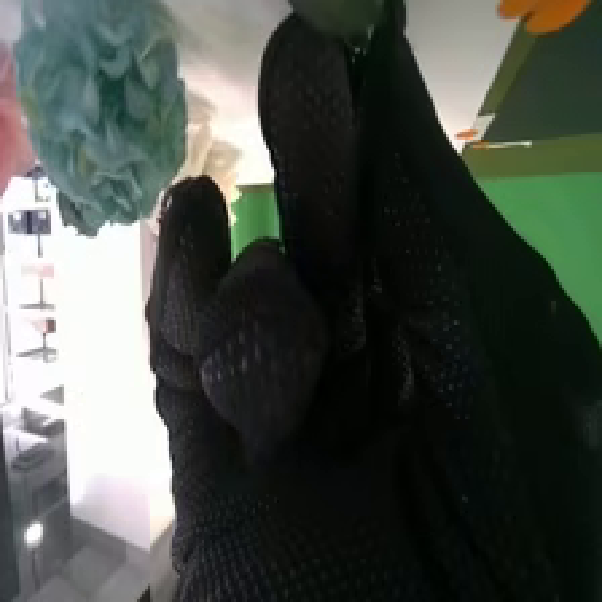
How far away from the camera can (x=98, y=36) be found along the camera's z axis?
7.4 cm

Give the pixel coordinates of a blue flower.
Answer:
(106, 108)

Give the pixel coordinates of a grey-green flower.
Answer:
[337, 12]
